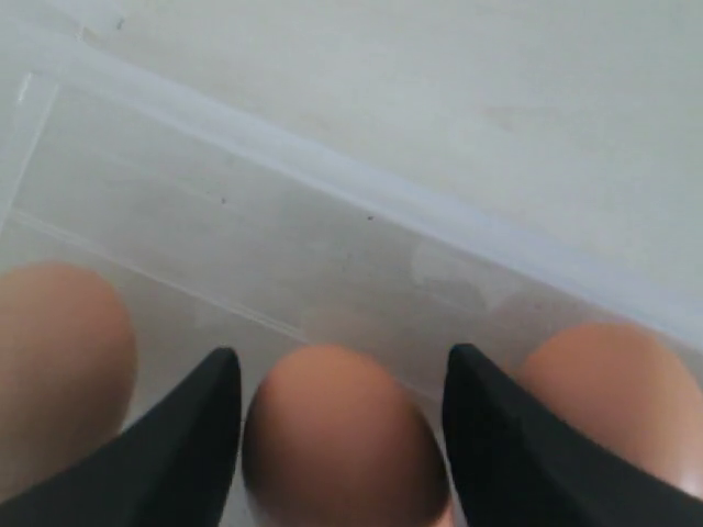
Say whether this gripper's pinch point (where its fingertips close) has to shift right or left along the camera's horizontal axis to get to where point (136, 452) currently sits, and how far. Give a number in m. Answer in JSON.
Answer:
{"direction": "left", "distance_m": 0.030}

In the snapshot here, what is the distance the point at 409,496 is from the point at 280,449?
0.025 metres

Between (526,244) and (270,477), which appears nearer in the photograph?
(270,477)

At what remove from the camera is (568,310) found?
5.72 inches

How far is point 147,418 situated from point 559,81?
0.418 ft

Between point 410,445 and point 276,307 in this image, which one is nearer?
point 410,445

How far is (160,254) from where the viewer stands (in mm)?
151

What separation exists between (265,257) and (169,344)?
0.036 metres

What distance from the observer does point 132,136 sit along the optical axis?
151 mm

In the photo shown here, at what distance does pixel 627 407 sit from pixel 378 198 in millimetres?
77

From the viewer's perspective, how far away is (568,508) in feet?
0.209

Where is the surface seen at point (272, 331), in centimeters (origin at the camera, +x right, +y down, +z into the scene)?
(-2.1, 2.5, 15.0)

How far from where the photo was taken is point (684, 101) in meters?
0.144

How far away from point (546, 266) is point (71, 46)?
0.143 m

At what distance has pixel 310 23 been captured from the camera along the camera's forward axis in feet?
0.486

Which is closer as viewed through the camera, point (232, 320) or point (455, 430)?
point (455, 430)

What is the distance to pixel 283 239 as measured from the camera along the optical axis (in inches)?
5.89

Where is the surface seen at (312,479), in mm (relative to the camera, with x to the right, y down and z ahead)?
(-7, 42, 97)

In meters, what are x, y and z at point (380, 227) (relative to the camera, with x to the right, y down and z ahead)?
(0.008, -0.004, 0.148)

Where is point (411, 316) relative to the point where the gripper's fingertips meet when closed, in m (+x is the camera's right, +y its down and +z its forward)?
(0.017, -0.011, 0.028)

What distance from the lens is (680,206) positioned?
0.472ft

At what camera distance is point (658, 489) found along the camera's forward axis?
0.068 m

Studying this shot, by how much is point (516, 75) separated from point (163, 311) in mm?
116

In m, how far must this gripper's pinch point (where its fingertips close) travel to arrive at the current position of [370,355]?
0.029

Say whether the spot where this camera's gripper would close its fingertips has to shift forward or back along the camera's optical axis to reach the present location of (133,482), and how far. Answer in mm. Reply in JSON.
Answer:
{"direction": "back", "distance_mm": 50}
